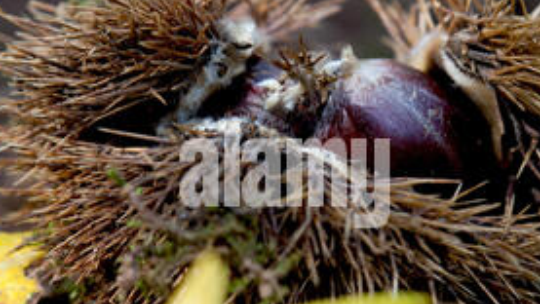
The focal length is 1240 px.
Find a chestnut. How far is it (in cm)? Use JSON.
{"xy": [408, 121], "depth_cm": 17.9}
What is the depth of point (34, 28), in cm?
19.0
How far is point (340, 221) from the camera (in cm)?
16.2
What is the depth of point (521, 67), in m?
0.18
